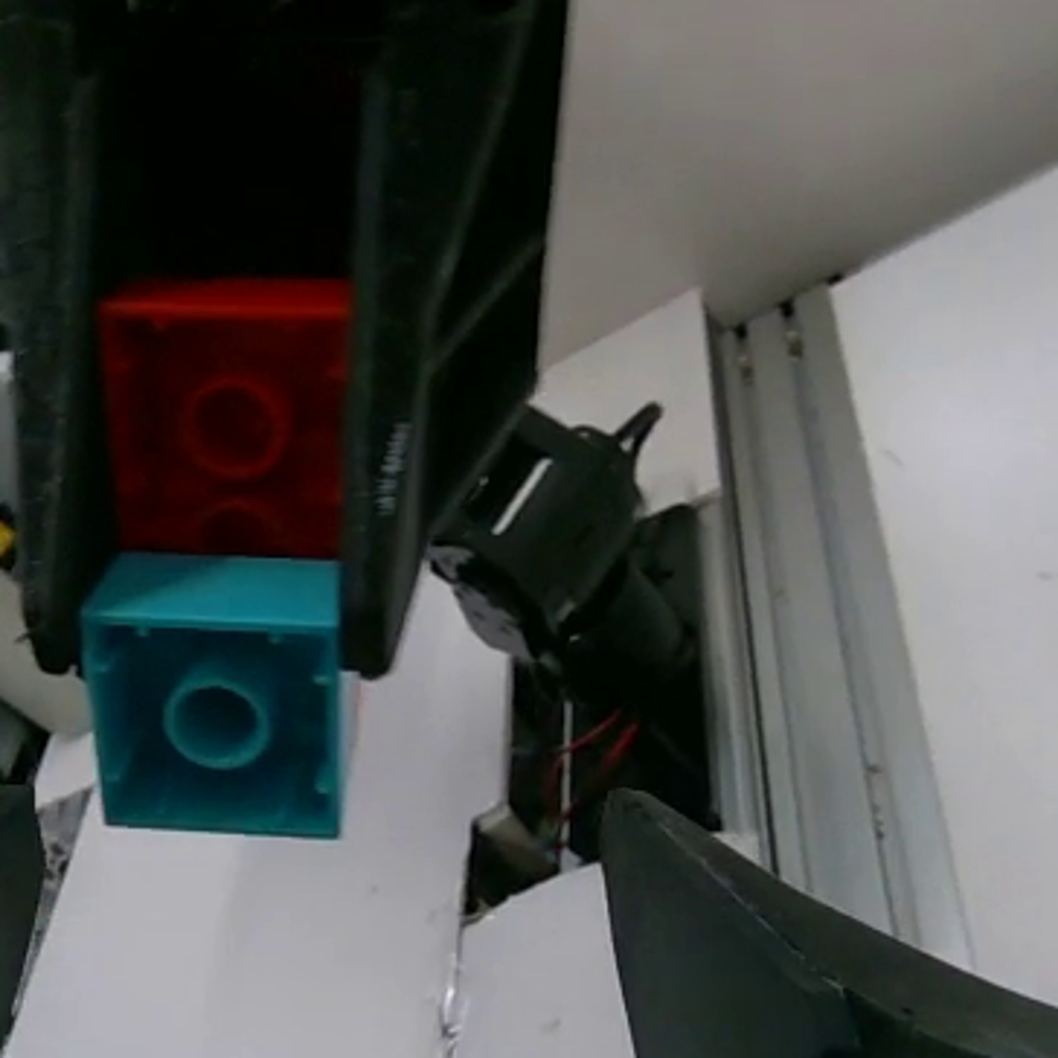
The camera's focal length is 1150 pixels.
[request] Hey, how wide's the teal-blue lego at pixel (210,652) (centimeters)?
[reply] I'd put it at 3 cm.
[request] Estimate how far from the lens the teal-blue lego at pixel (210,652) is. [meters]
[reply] Its depth is about 0.14 m.
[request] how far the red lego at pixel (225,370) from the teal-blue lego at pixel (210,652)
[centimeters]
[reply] Straight line: 3 cm.
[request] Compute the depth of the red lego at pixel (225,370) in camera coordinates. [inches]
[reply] 5 in, roughly.
